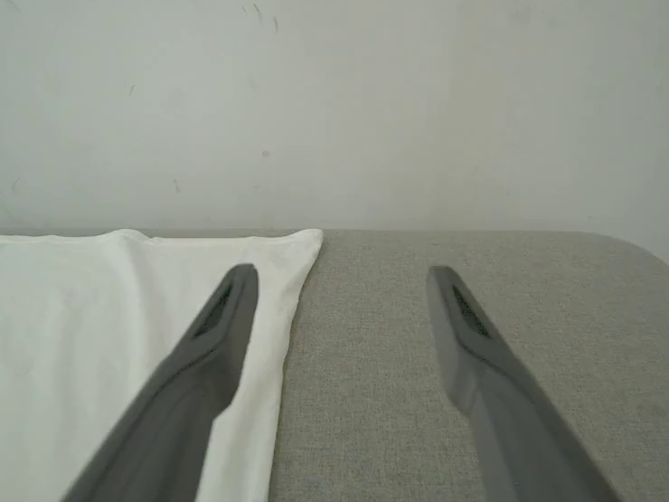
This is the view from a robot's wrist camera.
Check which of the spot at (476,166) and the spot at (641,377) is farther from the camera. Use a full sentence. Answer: Seen from the camera, of the spot at (476,166) and the spot at (641,377) the further one is the spot at (476,166).
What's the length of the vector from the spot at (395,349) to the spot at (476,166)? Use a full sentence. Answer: The vector from the spot at (395,349) to the spot at (476,166) has a length of 324 mm.
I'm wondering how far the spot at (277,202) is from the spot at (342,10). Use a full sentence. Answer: The direct distance between the spot at (342,10) and the spot at (277,202) works out to 247 mm.
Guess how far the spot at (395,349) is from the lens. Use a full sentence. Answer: The camera is separated from the spot at (395,349) by 312 mm.
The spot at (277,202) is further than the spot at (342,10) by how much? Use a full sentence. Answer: The spot at (277,202) is more remote from the camera than the spot at (342,10) by 136 mm.
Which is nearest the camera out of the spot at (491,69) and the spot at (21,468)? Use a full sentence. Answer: Weighing the spot at (491,69) against the spot at (21,468) for camera distance, the nearer is the spot at (21,468).
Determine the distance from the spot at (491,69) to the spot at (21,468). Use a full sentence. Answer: The estimated distance from the spot at (21,468) to the spot at (491,69) is 525 mm.
